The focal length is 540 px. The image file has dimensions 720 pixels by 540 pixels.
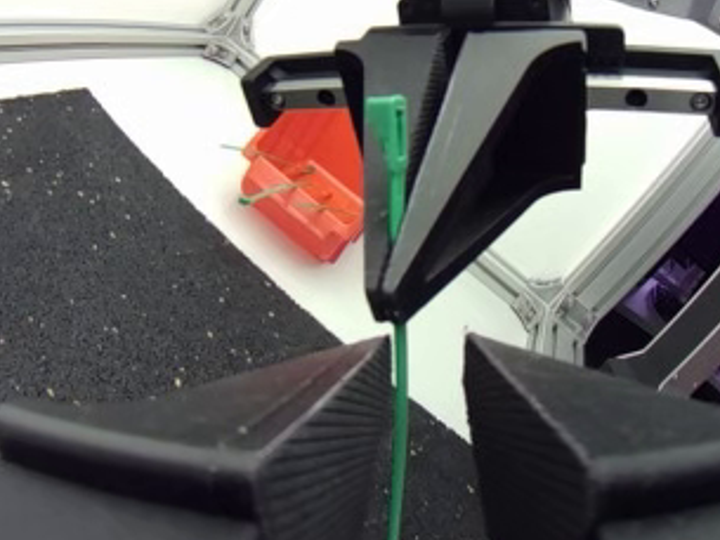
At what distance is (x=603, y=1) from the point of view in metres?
0.626

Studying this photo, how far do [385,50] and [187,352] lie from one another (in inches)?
11.89

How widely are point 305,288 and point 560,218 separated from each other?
1.408ft

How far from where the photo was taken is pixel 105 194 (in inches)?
17.19

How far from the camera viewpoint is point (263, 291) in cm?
47.9

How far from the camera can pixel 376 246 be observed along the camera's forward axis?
0.104 meters

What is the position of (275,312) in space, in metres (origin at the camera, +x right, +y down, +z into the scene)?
(-0.075, 0.038, 0.467)

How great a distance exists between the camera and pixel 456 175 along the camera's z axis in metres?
0.106

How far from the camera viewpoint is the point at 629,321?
110.0cm

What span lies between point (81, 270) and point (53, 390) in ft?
0.360

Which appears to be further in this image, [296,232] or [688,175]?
[688,175]

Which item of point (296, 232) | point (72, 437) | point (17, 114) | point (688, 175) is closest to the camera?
point (72, 437)

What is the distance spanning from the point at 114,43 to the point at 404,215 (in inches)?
27.10

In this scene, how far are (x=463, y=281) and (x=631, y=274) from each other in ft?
0.824

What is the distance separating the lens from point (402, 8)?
15.1 cm

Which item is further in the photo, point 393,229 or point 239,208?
point 239,208

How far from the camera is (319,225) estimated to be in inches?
20.88

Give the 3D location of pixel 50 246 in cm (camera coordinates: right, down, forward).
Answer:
(-23.6, -1.0, 35.9)

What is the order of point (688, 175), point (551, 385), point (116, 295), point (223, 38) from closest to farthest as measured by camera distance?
1. point (551, 385)
2. point (116, 295)
3. point (688, 175)
4. point (223, 38)

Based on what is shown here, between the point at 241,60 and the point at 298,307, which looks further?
the point at 241,60

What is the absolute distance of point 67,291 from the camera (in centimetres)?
34.4

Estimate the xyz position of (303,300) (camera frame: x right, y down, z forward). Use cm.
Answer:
(-5.6, 3.1, 52.3)

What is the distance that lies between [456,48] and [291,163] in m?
0.541
